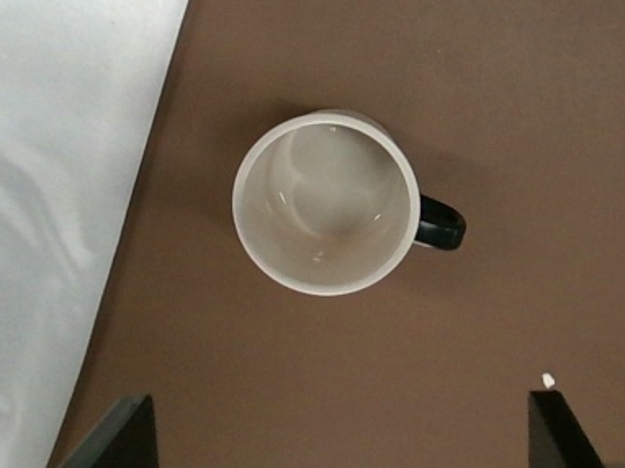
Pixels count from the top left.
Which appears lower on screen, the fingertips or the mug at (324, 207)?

The fingertips

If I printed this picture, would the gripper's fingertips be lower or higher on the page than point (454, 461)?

Higher

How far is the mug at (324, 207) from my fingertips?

Approximately 25 cm

